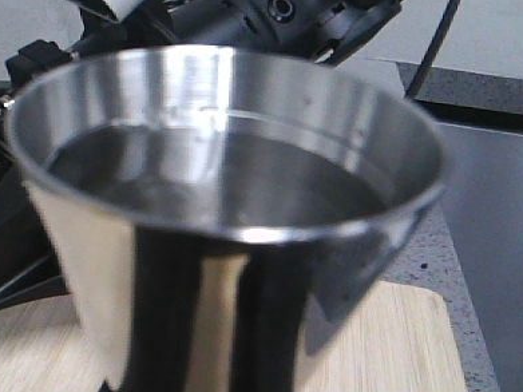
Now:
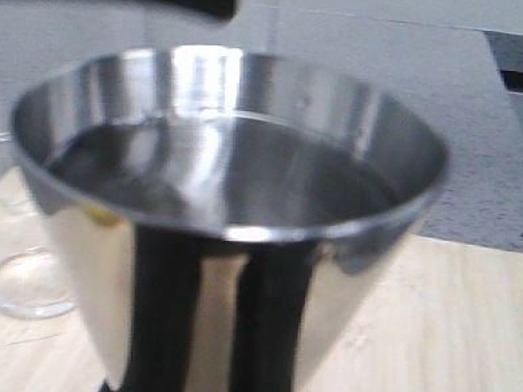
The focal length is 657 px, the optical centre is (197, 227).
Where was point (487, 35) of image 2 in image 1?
[399, 66]
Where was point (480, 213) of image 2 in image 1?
hidden
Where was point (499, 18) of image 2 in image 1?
[411, 48]
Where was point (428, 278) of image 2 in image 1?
hidden
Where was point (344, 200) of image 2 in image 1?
moved
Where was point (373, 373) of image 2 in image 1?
out of view
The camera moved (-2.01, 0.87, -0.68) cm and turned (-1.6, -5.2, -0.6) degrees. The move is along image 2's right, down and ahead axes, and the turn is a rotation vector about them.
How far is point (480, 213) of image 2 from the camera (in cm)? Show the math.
In image 1: hidden, so can't triangulate
Estimated depth ≈ 38.9 cm
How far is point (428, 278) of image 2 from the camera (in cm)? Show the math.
In image 1: hidden, so can't triangulate
Estimated depth ≈ 29.9 cm
